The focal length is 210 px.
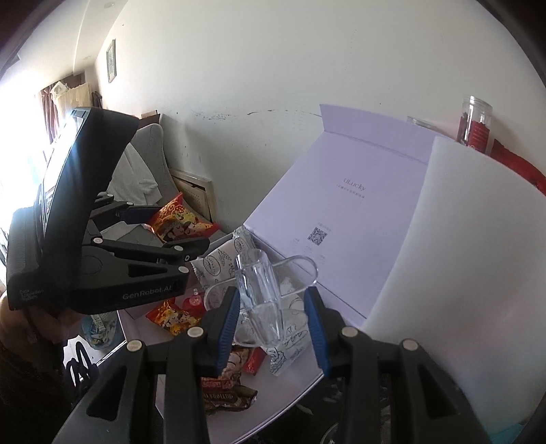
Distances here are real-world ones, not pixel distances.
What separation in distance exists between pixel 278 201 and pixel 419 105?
0.326m

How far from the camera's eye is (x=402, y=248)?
128mm

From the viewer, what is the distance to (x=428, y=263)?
118mm

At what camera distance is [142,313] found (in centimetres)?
25.1

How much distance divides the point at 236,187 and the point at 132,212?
572mm

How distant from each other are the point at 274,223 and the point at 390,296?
0.188 m

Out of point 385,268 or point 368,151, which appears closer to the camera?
point 385,268

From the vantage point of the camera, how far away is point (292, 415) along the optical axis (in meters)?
0.164

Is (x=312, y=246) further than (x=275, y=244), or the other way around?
(x=275, y=244)

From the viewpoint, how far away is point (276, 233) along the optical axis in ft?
0.944

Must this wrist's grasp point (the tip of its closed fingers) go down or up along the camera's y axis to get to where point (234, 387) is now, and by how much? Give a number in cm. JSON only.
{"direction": "down", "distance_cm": 10.2}

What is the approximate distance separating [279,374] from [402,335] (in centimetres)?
14.0

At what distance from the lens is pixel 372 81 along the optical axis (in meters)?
0.287

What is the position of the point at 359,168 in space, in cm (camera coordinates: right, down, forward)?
(12.7, -9.8, 27.2)

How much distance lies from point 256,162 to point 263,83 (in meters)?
0.242

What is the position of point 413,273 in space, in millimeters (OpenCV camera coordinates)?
(104, 27, 127)

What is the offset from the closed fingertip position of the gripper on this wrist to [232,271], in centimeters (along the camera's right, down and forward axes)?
(-5.1, 0.8, 13.4)

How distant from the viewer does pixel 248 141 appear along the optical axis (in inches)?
22.63

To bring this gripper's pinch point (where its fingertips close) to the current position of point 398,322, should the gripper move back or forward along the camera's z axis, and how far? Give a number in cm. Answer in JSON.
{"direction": "forward", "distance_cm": 2.3}

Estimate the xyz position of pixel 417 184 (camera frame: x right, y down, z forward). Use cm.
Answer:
(19.3, -6.8, 22.3)

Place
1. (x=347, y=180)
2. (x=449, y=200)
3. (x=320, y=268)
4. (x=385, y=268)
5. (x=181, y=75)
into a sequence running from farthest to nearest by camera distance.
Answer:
(x=181, y=75), (x=347, y=180), (x=320, y=268), (x=385, y=268), (x=449, y=200)

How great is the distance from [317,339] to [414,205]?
0.224m

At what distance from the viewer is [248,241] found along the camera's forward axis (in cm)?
29.6

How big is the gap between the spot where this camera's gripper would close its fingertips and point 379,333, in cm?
12.5

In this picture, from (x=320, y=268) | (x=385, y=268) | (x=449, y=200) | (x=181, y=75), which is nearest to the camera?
(x=449, y=200)

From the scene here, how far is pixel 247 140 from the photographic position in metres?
0.577

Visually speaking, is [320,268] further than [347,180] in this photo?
No
